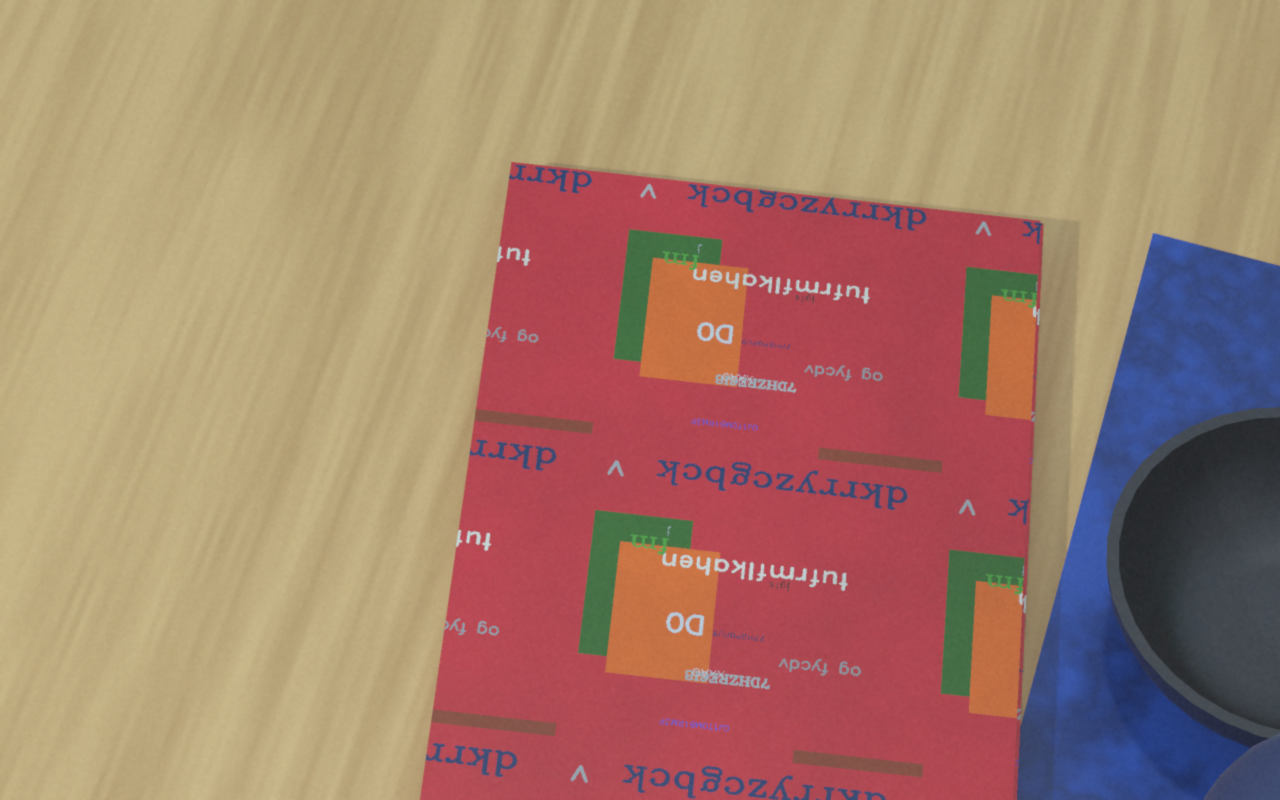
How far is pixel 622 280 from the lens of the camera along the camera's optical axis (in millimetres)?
1055

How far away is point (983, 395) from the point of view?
1.04 metres

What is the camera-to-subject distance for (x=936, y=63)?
1.12m

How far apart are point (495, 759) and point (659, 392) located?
4.52 inches

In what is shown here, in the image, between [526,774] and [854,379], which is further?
[854,379]

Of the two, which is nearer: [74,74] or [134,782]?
[134,782]

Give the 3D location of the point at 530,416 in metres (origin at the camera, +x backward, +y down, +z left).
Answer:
(-1.029, 0.004, 0.027)

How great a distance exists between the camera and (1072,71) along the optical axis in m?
1.12

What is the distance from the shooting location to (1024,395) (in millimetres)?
1042

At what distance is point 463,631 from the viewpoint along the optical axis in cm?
99.1

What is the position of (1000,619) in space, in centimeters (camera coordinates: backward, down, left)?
(-100.3, 5.4, -8.8)

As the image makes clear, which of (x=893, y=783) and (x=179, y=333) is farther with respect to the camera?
(x=179, y=333)

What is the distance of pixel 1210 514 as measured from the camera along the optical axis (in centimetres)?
102.2

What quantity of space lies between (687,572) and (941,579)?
0.205 feet

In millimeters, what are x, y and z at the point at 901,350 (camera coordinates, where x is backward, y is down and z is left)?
(-1048, -13, -67)

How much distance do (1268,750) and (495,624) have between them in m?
0.19

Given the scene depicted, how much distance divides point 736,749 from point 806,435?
9.3 centimetres

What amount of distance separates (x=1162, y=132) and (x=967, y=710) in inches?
7.85

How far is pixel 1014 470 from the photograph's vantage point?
1.03 m

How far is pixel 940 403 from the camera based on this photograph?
103.9 cm

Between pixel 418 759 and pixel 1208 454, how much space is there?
210 millimetres
